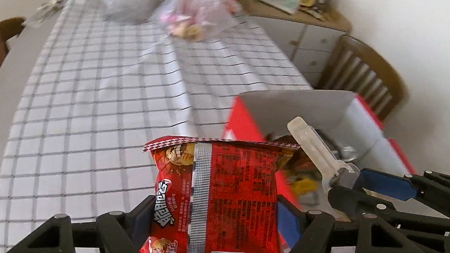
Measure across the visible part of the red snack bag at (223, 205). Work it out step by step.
Real span ≈ 6.6 cm
Endpoints: (155, 203), (277, 207)
Apparent span = √((277 − 155)² + (207 − 203)²) = 122 px
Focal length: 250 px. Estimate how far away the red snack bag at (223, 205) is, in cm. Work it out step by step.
Distance = focal length × real span ÷ apparent span = 250 × 6.6 ÷ 122 = 13.5 cm
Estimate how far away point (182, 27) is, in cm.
62.2
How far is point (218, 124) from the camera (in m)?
0.459
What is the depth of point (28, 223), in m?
0.262
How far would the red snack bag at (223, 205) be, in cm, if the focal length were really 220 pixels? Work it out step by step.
Distance = focal length × real span ÷ apparent span = 220 × 6.6 ÷ 122 = 11.9 cm
